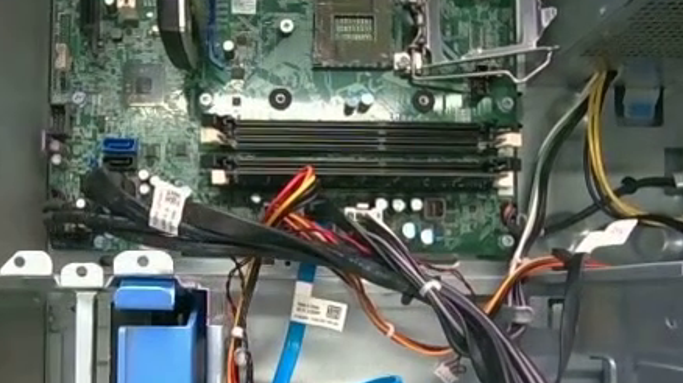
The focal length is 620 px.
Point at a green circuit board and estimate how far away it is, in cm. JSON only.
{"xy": [301, 19], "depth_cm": 32.3}
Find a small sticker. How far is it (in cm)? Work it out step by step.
Location: (322, 313)
Endpoints: (293, 305), (345, 317)
Span in pixels = √((345 − 293)² + (317 − 305)²) = 53 px
Physical span ≈ 2.4 cm
Distance from the camera = focal length × physical span ÷ span in pixels = 620 × 2.4 ÷ 53 = 28.1 cm
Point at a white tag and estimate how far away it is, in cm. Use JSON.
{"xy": [166, 198], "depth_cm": 24.4}
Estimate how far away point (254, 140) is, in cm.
31.0
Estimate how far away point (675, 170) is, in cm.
33.0
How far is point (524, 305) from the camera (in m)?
0.29
